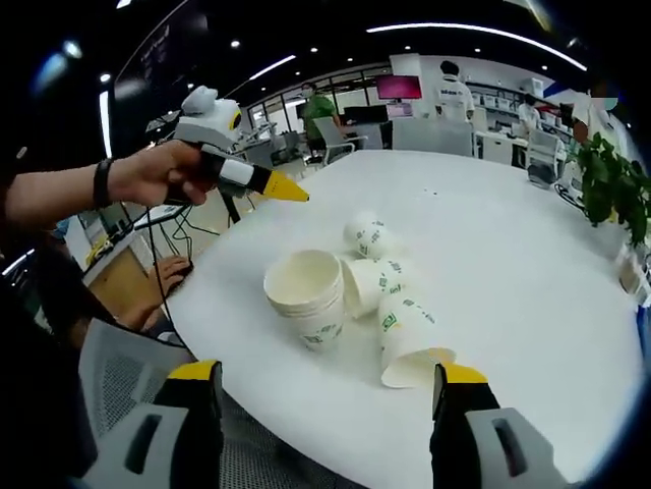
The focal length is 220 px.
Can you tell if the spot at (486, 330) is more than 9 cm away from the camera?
Yes
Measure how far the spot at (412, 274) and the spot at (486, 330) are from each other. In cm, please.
Roughly 12.5 cm
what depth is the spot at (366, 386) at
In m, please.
Roughly 0.191 m
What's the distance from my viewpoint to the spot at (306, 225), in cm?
Roughly 49.0 cm
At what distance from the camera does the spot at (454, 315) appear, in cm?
Roughly 23.1 cm
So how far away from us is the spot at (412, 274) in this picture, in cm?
Roughly 24.5 cm
